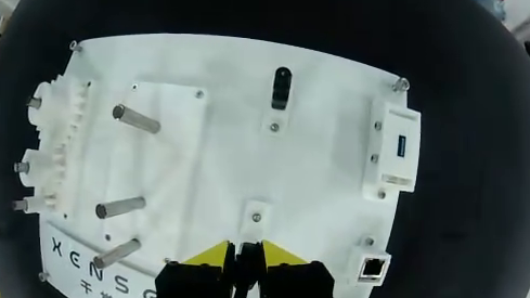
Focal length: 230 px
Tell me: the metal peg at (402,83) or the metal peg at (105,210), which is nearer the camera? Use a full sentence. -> In the comparison between the metal peg at (402,83) and the metal peg at (105,210), the closer to the camera is the metal peg at (105,210).
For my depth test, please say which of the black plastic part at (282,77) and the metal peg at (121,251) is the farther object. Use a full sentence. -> Seen from the camera, of the black plastic part at (282,77) and the metal peg at (121,251) the further one is the metal peg.
